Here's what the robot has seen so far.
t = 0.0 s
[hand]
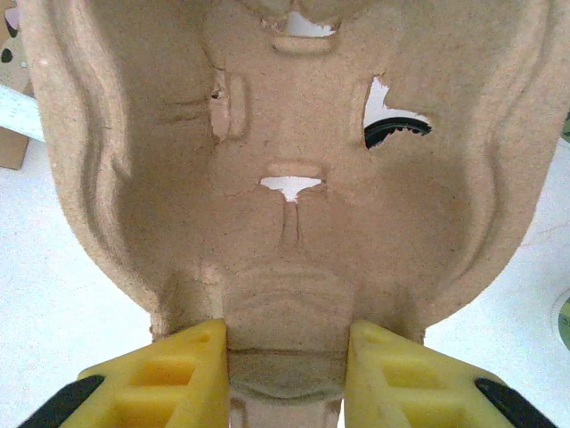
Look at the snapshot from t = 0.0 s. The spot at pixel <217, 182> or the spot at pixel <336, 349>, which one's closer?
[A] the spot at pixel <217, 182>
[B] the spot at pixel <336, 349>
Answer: B
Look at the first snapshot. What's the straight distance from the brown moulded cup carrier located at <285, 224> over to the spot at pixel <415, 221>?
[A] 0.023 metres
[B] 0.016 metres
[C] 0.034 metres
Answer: C
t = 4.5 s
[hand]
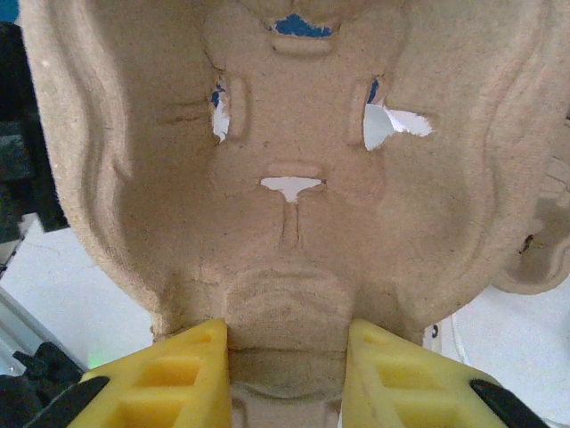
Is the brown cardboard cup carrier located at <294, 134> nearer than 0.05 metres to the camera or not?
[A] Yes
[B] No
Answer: B
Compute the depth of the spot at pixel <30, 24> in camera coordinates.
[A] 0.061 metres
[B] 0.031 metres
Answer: A
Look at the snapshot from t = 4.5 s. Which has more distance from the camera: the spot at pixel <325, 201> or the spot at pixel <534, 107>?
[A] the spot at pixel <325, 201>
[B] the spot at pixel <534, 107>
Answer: A
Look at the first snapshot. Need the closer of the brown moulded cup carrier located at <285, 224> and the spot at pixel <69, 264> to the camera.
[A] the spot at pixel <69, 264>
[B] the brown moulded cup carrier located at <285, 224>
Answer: B
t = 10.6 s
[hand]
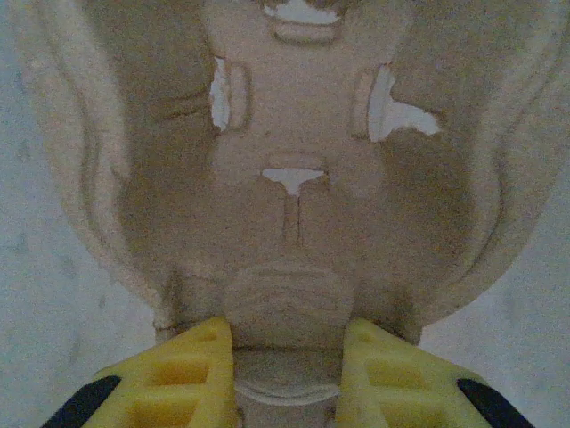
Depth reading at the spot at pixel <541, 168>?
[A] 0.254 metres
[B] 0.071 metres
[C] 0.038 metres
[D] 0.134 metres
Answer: B
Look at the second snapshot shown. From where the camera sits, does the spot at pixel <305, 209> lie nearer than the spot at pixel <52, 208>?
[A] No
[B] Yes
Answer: B
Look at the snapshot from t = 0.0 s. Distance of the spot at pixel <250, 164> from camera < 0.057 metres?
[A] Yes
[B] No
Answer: B
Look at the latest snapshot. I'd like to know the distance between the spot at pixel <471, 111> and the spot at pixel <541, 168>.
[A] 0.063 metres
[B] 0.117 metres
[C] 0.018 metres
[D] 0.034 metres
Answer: C
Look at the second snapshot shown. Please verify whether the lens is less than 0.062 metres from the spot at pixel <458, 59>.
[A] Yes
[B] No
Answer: B
